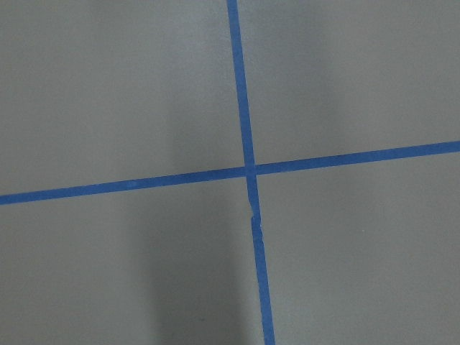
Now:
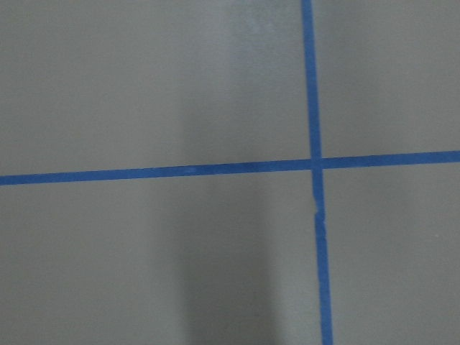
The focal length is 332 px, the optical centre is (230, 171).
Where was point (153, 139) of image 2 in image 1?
[96, 156]
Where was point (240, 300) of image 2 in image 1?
[186, 306]
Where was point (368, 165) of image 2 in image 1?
[297, 169]
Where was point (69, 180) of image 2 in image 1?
[16, 199]
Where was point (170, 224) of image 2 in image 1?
[116, 237]
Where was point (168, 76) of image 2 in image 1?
[108, 95]
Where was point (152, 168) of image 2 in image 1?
[96, 184]
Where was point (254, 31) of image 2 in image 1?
[186, 49]
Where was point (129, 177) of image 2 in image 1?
[74, 193]
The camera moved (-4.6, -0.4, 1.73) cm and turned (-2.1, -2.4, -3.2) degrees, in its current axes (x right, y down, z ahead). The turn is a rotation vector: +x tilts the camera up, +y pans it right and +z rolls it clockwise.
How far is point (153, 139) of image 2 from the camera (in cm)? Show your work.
Match in image 1: (96, 156)
Lens distortion: small
Without the rotation = (96, 156) rotated by (2.1, 2.4, 3.2) degrees = (113, 137)
Disparity in x = 113 − 153 = -40 px
Pixels from centre = 113 − 230 = -117 px
Depth = (focal length × move right − pixels from centre × move ahead) ÷ disparity = (332 × (-4.6) − (-117) × 1.73) ÷ (-40) = (-1527.2 − (-202.41)) ÷ (-40) = -1324.79 ÷ (-40) = 33.1 cm
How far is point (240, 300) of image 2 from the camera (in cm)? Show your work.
Match in image 1: (186, 306)
Lens distortion: small
Without the rotation = (186, 306) rotated by (2.1, 2.4, 3.2) degrees = (194, 289)
Disparity in x = 194 − 240 = -46 px
Pixels from centre = 194 − 230 = -36 px
Depth = (focal length × move right − pixels from centre × move ahead) ÷ disparity = (332 × (-4.6) − (-36) × 1.73) ÷ (-46) = (-1527.2 − (-62.28)) ÷ (-46) = -1464.92 ÷ (-46) = 31.8 cm
